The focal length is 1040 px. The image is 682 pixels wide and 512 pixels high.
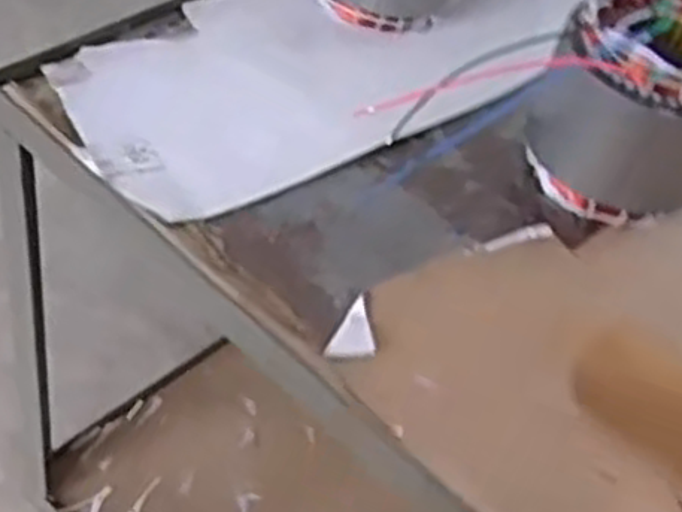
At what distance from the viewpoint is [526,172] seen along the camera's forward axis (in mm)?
926

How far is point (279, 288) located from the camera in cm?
77.8

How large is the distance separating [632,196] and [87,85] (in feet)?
1.551

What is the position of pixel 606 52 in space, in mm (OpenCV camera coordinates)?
(199, -153, 799)

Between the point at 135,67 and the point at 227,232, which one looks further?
the point at 135,67

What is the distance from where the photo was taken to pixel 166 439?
143.2 cm

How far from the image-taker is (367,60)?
97.9 cm

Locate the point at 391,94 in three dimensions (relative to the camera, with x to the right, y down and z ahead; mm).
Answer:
(45, -144, 937)

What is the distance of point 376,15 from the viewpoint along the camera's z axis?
1012 millimetres

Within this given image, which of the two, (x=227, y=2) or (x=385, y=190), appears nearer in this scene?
(x=385, y=190)

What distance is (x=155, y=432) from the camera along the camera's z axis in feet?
4.711

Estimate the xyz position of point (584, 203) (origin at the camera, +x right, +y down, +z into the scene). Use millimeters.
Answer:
(204, -44, 897)

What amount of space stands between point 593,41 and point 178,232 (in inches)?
14.00

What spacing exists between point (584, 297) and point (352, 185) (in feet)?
0.674

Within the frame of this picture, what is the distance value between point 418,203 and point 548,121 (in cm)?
14.2

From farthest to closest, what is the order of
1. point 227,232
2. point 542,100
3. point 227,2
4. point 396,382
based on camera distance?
point 227,2 → point 542,100 → point 227,232 → point 396,382

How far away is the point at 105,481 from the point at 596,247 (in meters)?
0.775

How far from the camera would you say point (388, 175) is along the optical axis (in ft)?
2.908

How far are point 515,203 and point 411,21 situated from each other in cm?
24.7

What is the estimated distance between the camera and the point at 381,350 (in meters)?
0.759

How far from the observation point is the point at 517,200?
0.897 metres

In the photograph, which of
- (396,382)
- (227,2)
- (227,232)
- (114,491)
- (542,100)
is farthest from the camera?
(114,491)
